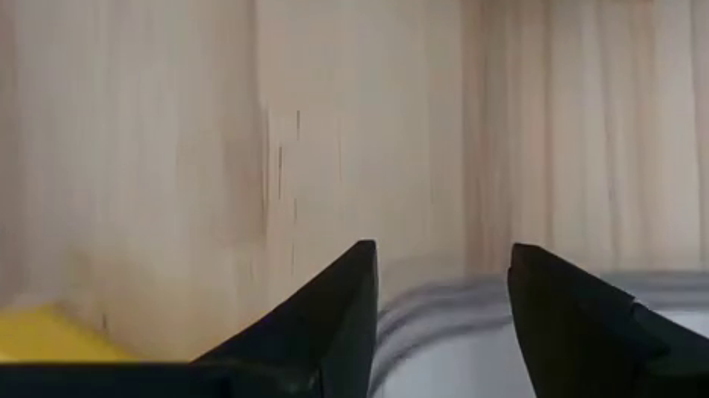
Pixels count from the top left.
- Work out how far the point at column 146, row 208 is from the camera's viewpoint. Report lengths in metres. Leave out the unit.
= 0.281
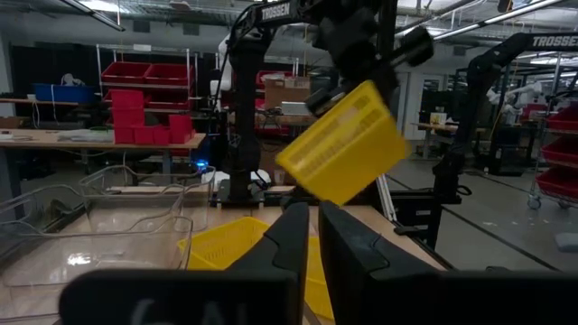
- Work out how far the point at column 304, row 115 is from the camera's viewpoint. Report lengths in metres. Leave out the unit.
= 2.196
